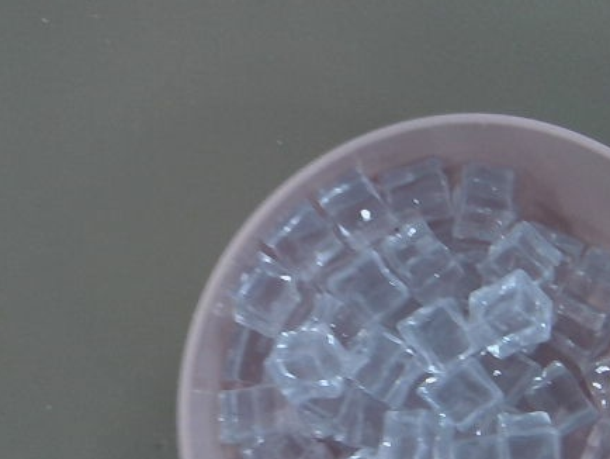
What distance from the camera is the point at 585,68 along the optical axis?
1.103 ft

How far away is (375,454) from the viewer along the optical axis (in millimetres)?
248

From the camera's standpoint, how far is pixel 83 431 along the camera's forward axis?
11.84 inches

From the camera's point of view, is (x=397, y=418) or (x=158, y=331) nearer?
(x=397, y=418)

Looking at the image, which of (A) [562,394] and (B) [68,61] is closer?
(A) [562,394]

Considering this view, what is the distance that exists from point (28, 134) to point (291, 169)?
5.09 inches

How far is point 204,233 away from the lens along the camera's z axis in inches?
12.37

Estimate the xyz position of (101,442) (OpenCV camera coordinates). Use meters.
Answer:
(-0.096, 0.100, 0.301)

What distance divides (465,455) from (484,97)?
0.567 feet

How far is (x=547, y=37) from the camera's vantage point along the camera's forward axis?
33.6 cm

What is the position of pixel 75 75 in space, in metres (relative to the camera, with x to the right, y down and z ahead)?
(-0.113, -0.076, 0.317)

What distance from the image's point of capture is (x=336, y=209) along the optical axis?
0.245 metres

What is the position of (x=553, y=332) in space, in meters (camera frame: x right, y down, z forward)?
(0.100, 0.042, 0.270)

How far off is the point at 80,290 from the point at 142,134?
0.267 feet

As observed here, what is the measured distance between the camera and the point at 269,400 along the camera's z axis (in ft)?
0.797

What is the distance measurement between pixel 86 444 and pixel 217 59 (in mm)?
195

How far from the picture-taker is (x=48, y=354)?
30.3cm

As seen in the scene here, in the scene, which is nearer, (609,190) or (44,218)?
(609,190)

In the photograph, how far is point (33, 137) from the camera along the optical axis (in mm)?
313

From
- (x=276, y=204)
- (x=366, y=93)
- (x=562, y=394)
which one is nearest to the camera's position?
(x=276, y=204)

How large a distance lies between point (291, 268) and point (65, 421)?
144 millimetres

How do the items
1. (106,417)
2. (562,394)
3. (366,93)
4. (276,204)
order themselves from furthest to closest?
(366,93)
(106,417)
(562,394)
(276,204)

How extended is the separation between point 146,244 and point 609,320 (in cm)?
20.6
